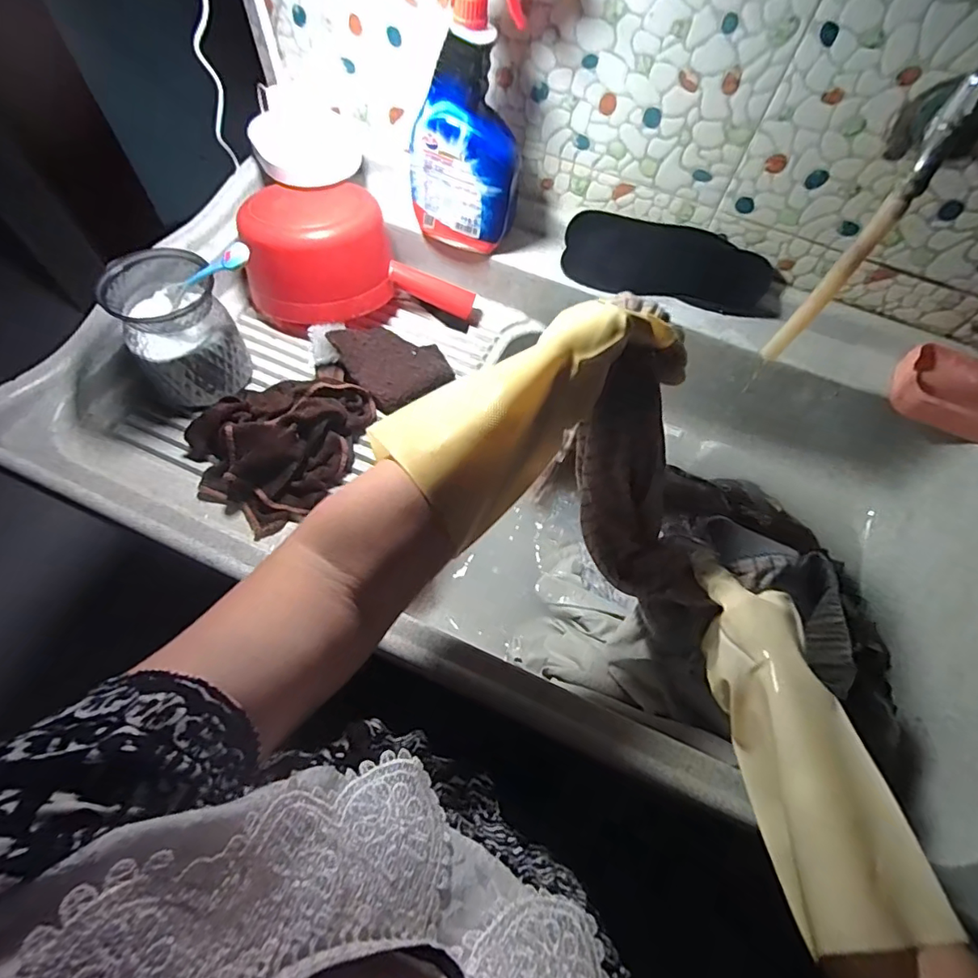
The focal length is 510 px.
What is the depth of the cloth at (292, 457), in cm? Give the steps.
Edge pixels: (184, 432), (365, 432)
True size ≈ 18.7 cm
Apparent size = 365 − 184 = 181 px
Depth = focal length × true size / apparent size = 510 × 18.7 / 181 = 52.7 cm
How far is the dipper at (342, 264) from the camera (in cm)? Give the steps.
Edge pixels: (252, 304), (475, 294)
True size ≈ 27.4 cm
Apparent size = √((475 − 252)² + (304 − 294)²) = 223 px
Depth = focal length × true size / apparent size = 510 × 27.4 / 223 = 62.7 cm
